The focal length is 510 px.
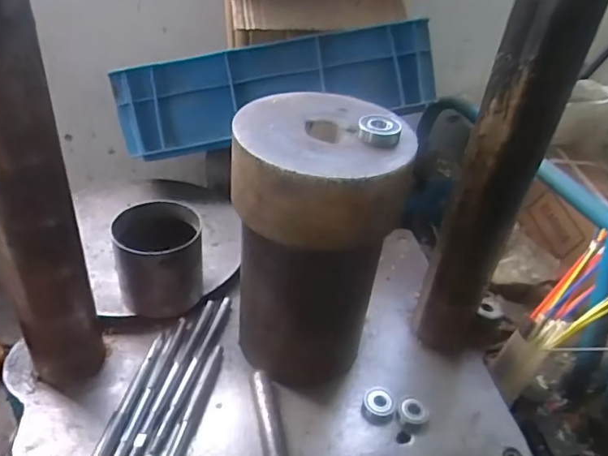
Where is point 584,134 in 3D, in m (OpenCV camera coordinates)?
(0.563, -0.188, 1.018)

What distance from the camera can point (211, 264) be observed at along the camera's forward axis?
23.91 inches

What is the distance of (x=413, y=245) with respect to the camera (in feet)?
2.330

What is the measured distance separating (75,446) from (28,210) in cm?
21.1

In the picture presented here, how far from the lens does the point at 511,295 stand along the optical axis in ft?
2.471

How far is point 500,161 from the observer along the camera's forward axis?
435 millimetres

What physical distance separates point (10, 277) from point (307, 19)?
1.577 ft

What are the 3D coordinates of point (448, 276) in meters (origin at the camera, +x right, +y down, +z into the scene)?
(0.147, 0.049, 0.517)

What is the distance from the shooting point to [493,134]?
16.52 inches

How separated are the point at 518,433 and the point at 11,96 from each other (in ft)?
1.671

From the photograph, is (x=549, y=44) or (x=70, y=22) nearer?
(x=549, y=44)

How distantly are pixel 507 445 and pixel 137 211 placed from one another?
0.430m

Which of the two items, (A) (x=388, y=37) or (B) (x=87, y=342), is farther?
(A) (x=388, y=37)

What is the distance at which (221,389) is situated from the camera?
1.645ft

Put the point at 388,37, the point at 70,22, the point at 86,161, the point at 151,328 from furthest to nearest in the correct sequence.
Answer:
1. the point at 86,161
2. the point at 70,22
3. the point at 388,37
4. the point at 151,328

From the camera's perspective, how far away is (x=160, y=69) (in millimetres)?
656

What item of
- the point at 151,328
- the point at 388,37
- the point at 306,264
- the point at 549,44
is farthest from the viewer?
the point at 388,37

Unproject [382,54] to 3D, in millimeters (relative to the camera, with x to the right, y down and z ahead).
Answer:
(103, -227, 670)

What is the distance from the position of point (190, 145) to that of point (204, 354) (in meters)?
0.293

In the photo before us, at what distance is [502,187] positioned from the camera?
0.452 meters

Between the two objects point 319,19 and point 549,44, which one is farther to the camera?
point 319,19

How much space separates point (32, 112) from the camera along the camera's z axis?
345 millimetres

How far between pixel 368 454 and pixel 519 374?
24.7cm
